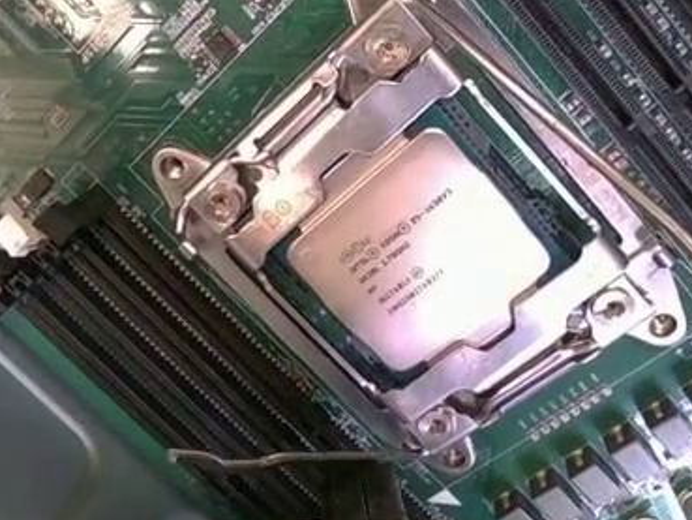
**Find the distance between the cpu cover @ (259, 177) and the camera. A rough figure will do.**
15 cm.

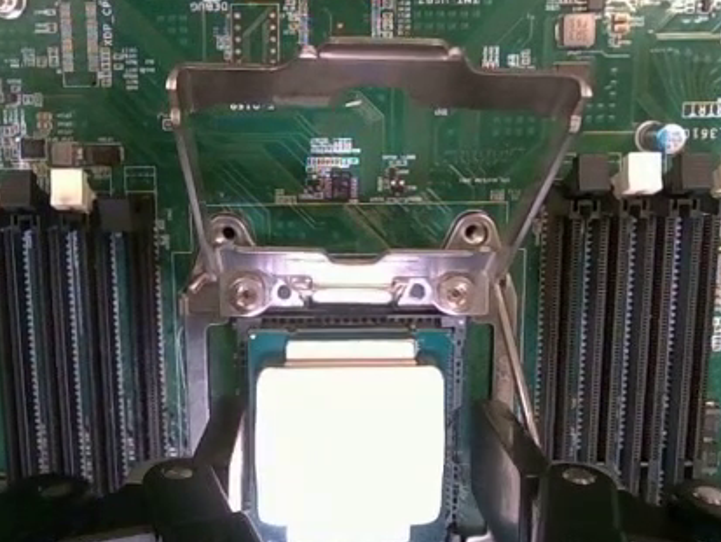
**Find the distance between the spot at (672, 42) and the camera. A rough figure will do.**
15 cm.

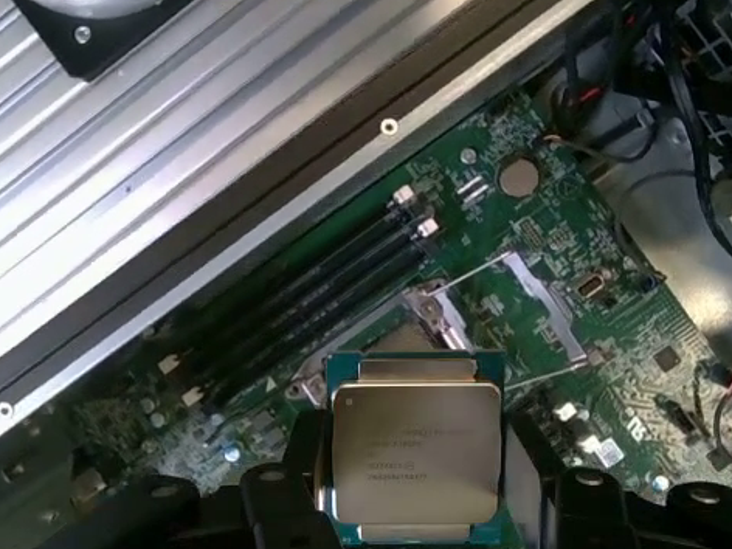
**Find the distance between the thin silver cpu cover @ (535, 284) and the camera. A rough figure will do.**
31 cm.

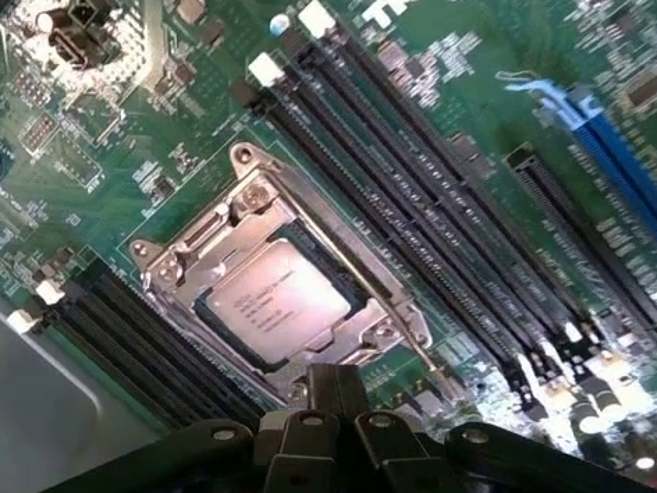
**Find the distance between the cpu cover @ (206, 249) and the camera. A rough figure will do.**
19 cm.

